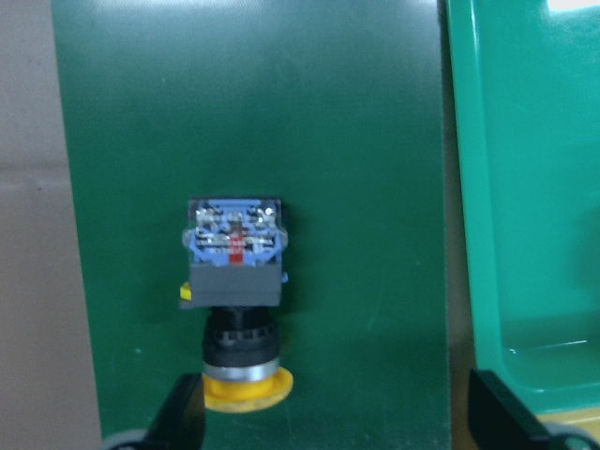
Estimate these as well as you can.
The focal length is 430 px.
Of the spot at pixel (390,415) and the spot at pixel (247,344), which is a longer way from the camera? The spot at pixel (390,415)
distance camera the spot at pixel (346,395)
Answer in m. 0.182m
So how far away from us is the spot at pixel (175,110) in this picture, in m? 0.165m
